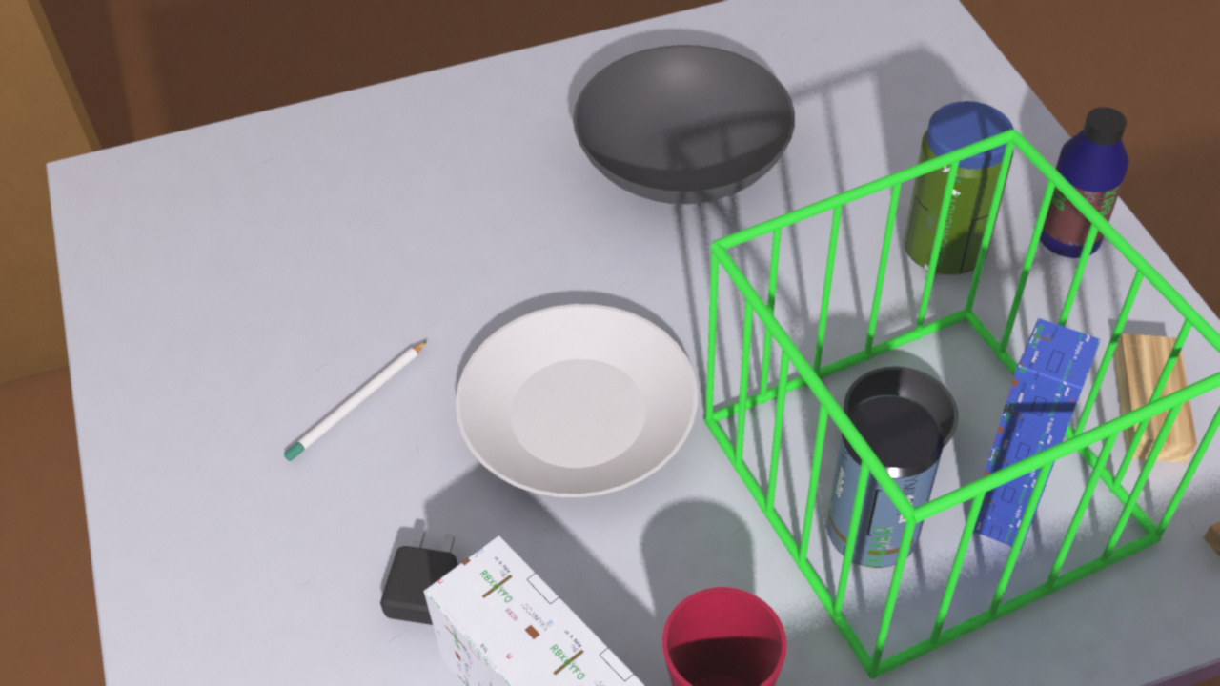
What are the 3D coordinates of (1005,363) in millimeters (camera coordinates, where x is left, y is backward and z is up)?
(-308, -1092, -16)

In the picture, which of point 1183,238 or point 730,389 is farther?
point 1183,238

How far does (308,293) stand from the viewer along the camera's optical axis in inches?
46.04

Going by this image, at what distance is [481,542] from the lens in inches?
39.81

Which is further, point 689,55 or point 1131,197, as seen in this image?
point 1131,197

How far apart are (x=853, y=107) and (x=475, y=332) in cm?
42.5

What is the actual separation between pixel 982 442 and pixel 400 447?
440mm

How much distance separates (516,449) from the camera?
3.458 feet

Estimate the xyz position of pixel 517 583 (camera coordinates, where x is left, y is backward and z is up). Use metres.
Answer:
(0.058, -0.879, -0.151)

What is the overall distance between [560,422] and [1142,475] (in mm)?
419

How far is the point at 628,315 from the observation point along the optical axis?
1.111m

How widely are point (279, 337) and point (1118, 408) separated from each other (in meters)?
0.664

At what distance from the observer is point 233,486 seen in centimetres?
104.9

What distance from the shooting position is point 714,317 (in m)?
0.971

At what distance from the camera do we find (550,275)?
46.20 inches

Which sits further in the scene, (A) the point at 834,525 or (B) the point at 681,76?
(B) the point at 681,76

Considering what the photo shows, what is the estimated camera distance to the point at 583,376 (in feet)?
3.606
